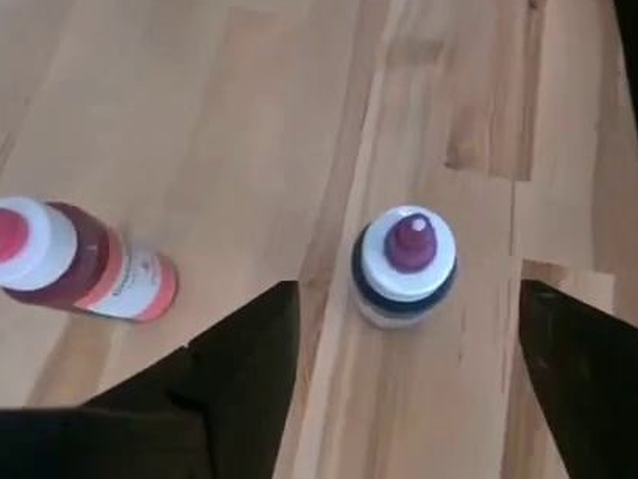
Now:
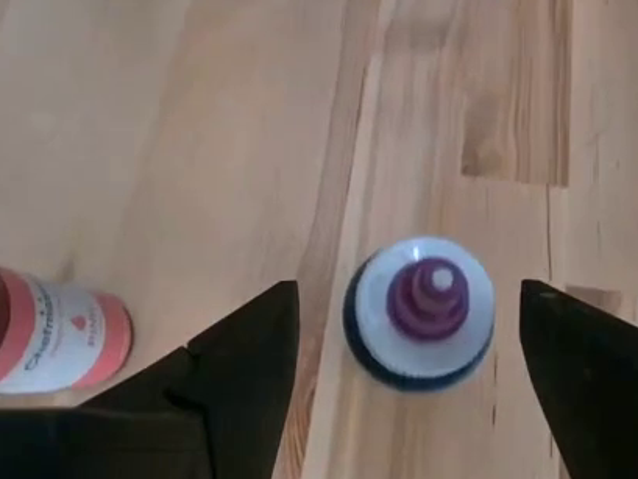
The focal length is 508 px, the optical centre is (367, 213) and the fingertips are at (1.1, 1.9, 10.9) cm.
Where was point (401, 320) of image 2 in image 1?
[389, 256]
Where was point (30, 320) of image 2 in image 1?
[119, 258]
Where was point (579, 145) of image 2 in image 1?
[541, 149]
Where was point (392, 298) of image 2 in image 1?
[383, 241]
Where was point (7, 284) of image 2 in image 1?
[107, 233]
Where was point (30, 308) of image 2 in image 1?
[119, 249]
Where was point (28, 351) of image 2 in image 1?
[117, 281]
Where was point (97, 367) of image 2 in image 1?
[155, 302]
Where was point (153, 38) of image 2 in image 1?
[195, 44]
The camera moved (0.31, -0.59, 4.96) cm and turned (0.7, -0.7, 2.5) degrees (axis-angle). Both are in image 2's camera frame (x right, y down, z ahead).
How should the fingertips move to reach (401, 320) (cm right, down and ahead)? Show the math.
In image 1: (389, 256)
Lens distortion: small
With the camera's turn undone = (389, 256) rotated by (-0.7, 0.7, -2.5) degrees = (397, 261)
Disparity in y = 261 - 320 = -59 px
Pixels from centre = 261 - 213 = 48 px
Depth = (focal length * move down - pixels from centre * move ahead) / disparity = (508 * (-0.59) - 48 * 4.96) / (-59) = (-299.72 - 238.08) / (-59) = -537.8 / (-59) = 9.1 cm
Right of the camera = (x - centre x) * depth / focal length = (401 - 367) * 9.1 / 508 = 0.6 cm
Down from the camera = (y - centre y) * depth / focal length = (320 - 213) * 9.1 / 508 = 1.9 cm
From the fingertips = (right, down, depth) - fingertips = (0.6, 1.9, 9.1) - (1.1, 1.9, 10.9) = (-0.5, 0.0, -1.8) cm
Is that point where the fingertips would close? yes
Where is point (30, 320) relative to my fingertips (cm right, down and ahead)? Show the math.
In image 1: (119, 258)
Lens distortion: small
With the camera's turn undone = (119, 258) rotated by (-0.7, 0.7, -2.5) degrees = (129, 275)
Disparity in x = 129 - 30 = 99 px
Pixels from centre = 129 - 367 = -238 px
Depth = (focal length * move right - pixels from centre * move ahead) / disparity = (508 * 0.31 - (-238) * 4.96) / 99 = (157.48 - (-1180.48)) / 99 = 1337.96 / 99 = 13.5 cm
Right of the camera: about -9.1 cm
Down from the camera: about 2.9 cm
From the fingertips = (right, down, depth) - fingertips = (-9.1, 2.9, 13.5) - (1.1, 1.9, 10.9) = (-10.2, 1.0, 2.6) cm
Is that point where the fingertips would close? no
